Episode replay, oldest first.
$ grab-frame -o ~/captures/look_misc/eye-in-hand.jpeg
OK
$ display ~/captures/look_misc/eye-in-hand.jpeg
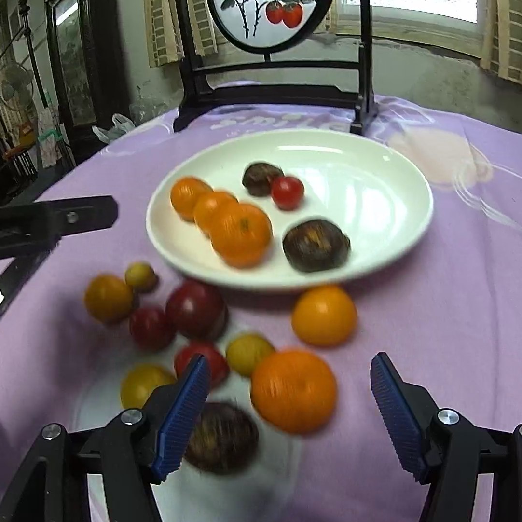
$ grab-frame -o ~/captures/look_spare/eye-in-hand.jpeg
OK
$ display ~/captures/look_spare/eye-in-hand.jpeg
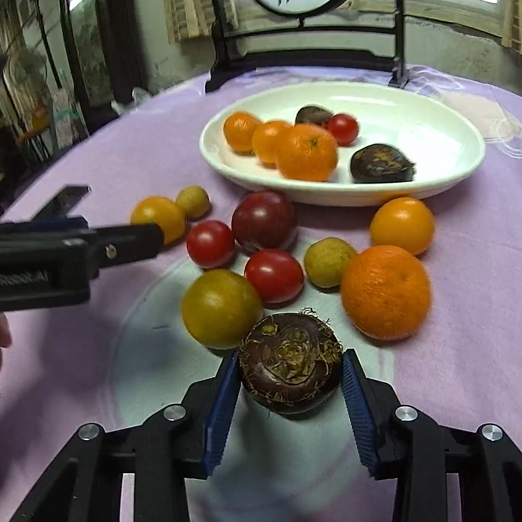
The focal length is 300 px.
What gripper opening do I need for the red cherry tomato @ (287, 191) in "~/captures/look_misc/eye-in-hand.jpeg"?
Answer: 3 cm
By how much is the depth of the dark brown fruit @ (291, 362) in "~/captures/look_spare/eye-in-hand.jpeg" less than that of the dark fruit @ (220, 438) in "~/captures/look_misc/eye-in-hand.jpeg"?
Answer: 2 cm
